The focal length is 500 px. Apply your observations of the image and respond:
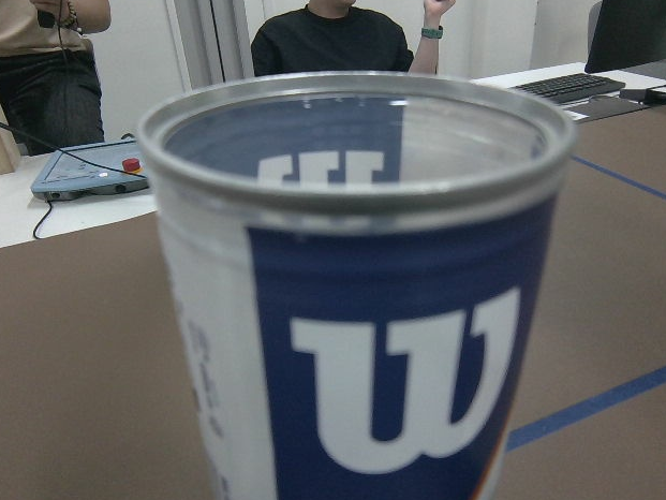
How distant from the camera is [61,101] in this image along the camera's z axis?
127.5 centimetres

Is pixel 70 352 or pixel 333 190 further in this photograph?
pixel 70 352

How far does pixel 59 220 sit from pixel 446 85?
2.541 feet

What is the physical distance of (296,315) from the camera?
127 millimetres

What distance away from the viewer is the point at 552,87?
1212 mm

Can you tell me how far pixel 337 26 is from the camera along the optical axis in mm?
1473

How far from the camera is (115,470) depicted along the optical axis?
0.276m

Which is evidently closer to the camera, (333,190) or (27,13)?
(333,190)

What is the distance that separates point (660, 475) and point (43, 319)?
1.417 ft

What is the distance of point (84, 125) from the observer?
49.55 inches

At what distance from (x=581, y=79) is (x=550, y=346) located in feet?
3.754

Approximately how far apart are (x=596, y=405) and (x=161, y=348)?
11.37 inches

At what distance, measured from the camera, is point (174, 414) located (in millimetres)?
308

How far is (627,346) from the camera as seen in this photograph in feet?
1.085

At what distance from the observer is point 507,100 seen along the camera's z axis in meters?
0.249

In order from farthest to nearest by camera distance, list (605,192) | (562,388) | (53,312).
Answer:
(605,192) → (53,312) → (562,388)

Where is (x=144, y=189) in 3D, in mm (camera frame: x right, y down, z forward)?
(-335, -108, 886)

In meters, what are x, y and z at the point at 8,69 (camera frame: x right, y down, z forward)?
(-0.837, -0.466, 1.279)

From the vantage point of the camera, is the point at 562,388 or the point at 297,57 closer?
the point at 562,388

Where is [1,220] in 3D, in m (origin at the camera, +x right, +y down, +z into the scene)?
(-0.553, -0.049, 0.831)

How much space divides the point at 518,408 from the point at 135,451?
0.224 metres

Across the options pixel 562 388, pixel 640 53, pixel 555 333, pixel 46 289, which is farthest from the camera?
pixel 640 53

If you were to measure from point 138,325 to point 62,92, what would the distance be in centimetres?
115.6
